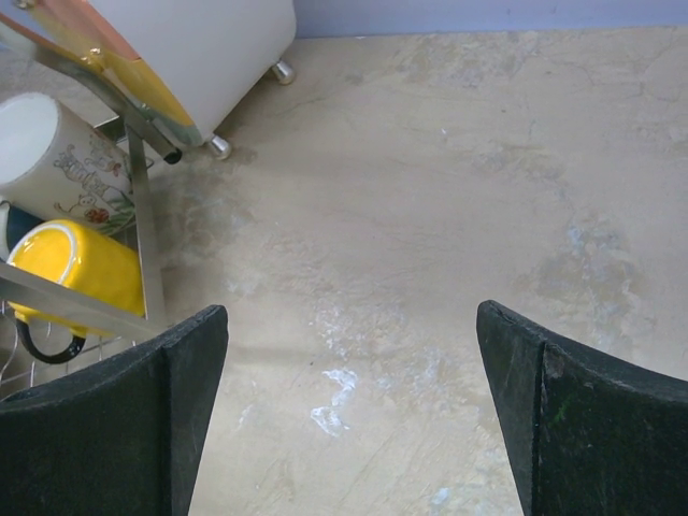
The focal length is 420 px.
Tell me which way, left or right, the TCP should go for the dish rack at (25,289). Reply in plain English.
Should be left.
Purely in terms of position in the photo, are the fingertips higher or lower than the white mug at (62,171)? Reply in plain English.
The fingertips are lower in the photo.
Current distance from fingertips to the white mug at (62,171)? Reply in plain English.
13.4 inches, roughly.
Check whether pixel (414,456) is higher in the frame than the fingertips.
No.
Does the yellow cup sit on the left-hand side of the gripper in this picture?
yes
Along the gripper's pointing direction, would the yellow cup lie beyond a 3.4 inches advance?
yes
